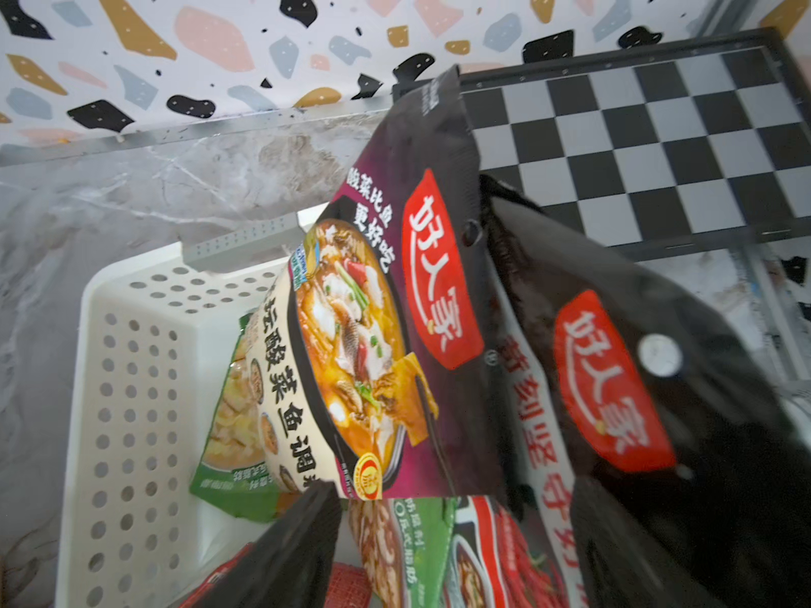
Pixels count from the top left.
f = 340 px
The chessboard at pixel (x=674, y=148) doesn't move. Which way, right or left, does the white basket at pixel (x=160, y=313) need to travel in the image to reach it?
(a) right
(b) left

(a) right

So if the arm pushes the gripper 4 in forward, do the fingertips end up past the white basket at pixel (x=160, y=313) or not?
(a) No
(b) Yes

(a) No

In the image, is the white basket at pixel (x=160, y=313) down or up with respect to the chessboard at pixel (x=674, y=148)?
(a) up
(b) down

(b) down

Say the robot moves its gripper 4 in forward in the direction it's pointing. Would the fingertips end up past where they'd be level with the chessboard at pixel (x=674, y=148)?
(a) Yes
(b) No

(b) No

